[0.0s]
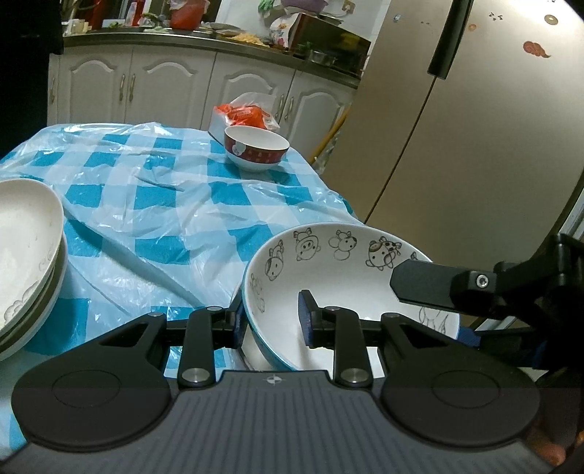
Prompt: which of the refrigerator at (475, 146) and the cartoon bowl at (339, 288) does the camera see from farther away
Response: the refrigerator

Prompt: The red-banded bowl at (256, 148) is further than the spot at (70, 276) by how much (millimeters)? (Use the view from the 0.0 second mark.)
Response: 191 mm

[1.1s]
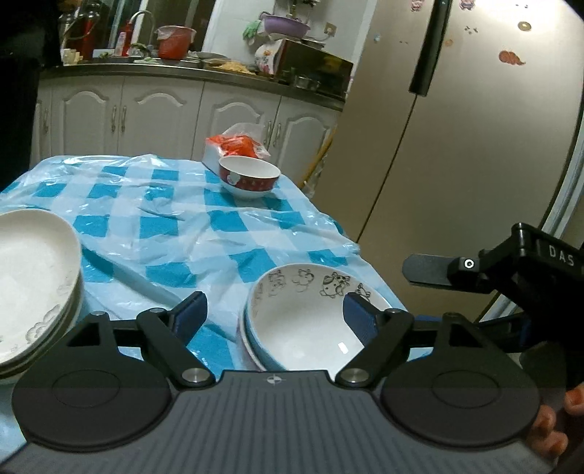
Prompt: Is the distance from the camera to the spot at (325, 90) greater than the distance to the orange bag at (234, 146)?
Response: yes

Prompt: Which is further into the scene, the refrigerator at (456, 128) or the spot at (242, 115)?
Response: the spot at (242, 115)

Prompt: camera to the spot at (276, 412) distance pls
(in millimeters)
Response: 47 mm

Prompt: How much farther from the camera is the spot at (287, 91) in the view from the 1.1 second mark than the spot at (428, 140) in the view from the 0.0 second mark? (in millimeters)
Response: 532 mm

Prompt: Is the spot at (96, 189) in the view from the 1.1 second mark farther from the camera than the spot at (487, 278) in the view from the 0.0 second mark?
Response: yes

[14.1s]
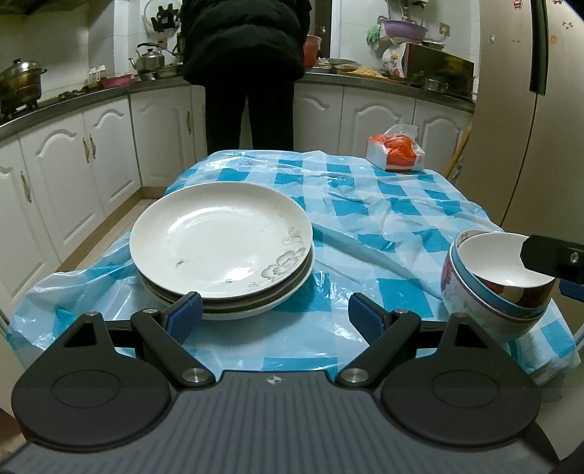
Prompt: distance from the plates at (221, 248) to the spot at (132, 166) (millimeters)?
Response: 1350 mm

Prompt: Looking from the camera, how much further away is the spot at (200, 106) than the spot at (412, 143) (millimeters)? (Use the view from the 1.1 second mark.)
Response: 403 mm

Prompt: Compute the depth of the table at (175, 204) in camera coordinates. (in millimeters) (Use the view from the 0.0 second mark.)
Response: 277 mm

